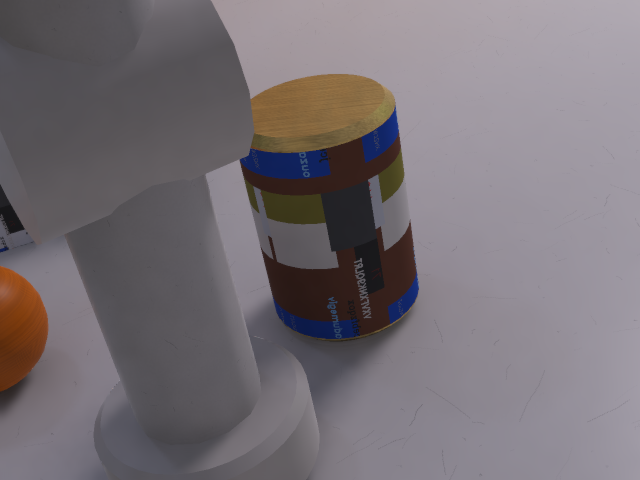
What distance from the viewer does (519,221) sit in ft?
1.549

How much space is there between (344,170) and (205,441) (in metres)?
0.124

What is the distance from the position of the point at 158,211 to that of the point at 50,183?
1.55 inches

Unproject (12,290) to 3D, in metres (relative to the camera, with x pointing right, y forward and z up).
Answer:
(-0.145, 0.403, -0.024)

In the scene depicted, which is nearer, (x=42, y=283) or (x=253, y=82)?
(x=42, y=283)

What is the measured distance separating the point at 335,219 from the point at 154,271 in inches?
4.36

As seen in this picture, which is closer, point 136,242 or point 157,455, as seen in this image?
point 136,242

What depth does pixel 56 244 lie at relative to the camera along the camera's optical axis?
538mm

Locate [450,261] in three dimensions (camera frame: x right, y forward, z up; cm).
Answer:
(6.9, 45.1, -1.1)

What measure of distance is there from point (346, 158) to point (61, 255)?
0.802 feet

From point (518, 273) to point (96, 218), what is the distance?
24.1 centimetres

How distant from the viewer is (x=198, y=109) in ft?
0.835

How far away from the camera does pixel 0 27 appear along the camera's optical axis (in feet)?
0.781

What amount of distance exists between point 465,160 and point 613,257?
13.7cm

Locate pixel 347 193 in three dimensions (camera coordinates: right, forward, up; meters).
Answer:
(0.012, 0.364, 0.020)

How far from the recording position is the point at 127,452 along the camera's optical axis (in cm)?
32.1

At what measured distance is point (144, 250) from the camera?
274mm

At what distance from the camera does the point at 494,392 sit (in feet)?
1.196

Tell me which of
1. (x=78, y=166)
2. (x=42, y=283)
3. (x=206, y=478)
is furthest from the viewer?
(x=42, y=283)

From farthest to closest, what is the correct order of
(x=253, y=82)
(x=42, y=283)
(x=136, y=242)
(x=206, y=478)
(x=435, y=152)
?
(x=253, y=82)
(x=435, y=152)
(x=42, y=283)
(x=206, y=478)
(x=136, y=242)

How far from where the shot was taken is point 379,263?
38.8 centimetres

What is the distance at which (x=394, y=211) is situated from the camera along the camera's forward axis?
38.4 centimetres

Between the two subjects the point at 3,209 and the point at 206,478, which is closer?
the point at 206,478
